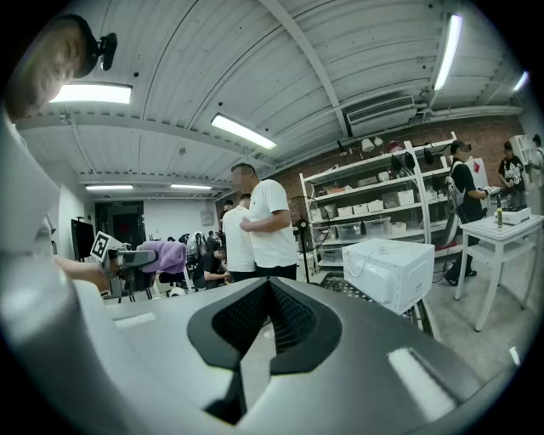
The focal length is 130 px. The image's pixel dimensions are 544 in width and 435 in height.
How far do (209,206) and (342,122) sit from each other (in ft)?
17.05

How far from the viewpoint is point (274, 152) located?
3.12 m

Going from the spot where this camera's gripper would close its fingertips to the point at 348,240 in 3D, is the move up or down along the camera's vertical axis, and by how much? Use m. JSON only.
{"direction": "down", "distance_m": 0.384}

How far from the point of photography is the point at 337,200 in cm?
252.9

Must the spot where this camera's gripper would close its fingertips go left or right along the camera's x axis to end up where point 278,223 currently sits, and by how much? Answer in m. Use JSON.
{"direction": "right", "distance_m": 0.048}

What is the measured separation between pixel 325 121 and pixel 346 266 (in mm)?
2586

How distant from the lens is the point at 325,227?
2.23 m

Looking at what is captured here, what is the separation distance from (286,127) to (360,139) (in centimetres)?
158.9

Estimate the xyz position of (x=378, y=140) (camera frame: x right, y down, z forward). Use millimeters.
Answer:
(1792, -1231, 1578)

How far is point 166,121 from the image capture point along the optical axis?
1356 mm

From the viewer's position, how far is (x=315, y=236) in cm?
235.4

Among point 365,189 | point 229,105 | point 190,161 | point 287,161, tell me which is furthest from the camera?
point 287,161

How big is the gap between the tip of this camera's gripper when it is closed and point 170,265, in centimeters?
23.7

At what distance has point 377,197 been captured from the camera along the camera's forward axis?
2044 mm

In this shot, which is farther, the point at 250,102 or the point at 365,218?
the point at 365,218

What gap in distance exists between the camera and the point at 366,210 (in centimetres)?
180.0

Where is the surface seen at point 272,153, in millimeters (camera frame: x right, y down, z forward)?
(39, -1593, 3148)

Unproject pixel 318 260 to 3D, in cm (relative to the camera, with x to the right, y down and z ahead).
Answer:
(96.4, 93.6, 243.5)

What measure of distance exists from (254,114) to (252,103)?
0.23m

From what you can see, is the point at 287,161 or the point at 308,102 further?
the point at 287,161

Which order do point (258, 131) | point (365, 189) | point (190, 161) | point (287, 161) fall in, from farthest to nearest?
point (287, 161) → point (190, 161) → point (258, 131) → point (365, 189)

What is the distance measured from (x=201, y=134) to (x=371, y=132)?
3.27 meters

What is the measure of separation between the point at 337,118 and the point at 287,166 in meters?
1.70

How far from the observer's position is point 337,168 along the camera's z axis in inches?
80.79

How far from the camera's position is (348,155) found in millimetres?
2025

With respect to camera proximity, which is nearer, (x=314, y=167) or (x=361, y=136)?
(x=361, y=136)

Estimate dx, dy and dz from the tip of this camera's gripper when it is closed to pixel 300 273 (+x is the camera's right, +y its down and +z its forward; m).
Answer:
(0.600, 1.127, 2.298)
